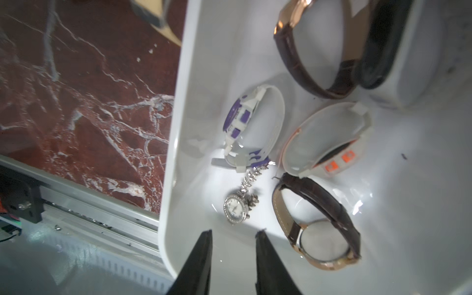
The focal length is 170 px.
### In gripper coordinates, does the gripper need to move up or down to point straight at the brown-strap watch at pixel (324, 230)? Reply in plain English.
For pointing at the brown-strap watch at pixel (324, 230), the required vertical shift in the gripper's frame is down.

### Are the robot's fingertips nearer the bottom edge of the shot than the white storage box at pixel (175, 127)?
Yes.

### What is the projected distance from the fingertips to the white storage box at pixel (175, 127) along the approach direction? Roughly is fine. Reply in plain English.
About 0.02 meters along the axis.

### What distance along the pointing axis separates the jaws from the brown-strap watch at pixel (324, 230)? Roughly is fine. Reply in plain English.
Close to 0.04 meters.

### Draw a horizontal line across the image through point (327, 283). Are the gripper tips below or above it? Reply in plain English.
In the image, the gripper tips are above point (327, 283).

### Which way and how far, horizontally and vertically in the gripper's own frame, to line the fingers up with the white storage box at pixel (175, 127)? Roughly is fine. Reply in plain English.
Go 0.03 meters to the left and 0.06 meters up.

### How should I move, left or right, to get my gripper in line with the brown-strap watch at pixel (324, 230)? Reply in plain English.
Right for the brown-strap watch at pixel (324, 230).

